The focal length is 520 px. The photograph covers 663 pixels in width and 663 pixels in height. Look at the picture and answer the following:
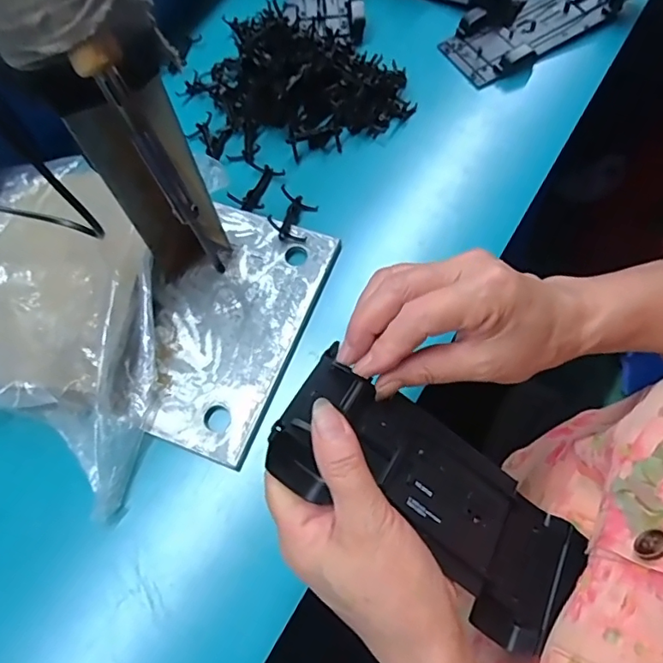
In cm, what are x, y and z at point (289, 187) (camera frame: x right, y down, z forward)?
(-3.6, -12.5, 45.2)

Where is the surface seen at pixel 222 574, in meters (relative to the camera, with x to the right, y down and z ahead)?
(-0.069, 0.154, 0.332)

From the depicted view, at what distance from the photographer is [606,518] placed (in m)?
0.255

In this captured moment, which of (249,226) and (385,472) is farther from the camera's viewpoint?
(249,226)

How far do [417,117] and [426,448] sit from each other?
33.2cm

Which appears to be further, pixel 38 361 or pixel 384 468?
pixel 38 361

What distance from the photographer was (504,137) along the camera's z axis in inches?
18.39

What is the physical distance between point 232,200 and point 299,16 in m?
0.217

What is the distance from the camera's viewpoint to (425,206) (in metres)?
0.443

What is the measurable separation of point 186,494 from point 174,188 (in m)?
0.202

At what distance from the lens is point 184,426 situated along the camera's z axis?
368 mm

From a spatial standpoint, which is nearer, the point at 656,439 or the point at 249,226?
the point at 656,439

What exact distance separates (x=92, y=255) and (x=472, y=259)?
0.281 metres

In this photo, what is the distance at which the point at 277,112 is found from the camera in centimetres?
46.9

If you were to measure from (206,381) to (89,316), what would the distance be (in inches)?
3.72

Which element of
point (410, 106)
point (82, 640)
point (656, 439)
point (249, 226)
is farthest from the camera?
point (410, 106)

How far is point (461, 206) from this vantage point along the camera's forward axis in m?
0.443

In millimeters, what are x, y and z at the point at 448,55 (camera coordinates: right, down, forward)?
(114, -270, 511)

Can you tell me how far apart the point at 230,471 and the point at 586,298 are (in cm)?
25.0

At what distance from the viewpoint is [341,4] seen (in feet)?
1.723

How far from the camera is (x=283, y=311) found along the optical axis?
40.2 cm

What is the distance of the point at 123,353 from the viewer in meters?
0.374

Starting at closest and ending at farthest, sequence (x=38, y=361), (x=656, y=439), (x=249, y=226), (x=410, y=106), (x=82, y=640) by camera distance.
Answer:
1. (x=656, y=439)
2. (x=82, y=640)
3. (x=38, y=361)
4. (x=249, y=226)
5. (x=410, y=106)
